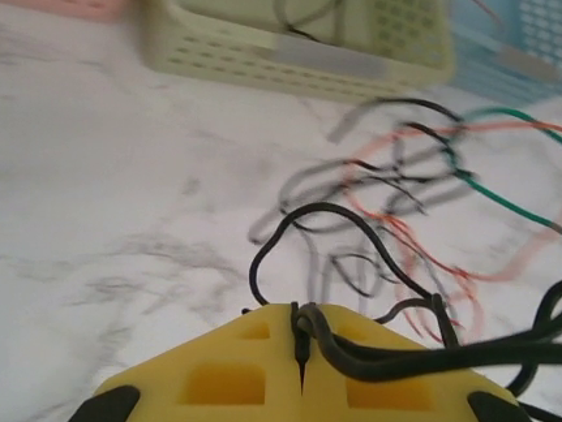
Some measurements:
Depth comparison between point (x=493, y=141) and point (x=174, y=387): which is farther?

point (x=493, y=141)

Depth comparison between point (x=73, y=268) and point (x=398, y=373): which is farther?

point (x=73, y=268)

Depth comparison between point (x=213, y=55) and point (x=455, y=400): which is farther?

point (x=213, y=55)

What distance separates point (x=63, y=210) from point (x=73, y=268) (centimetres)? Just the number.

3.4

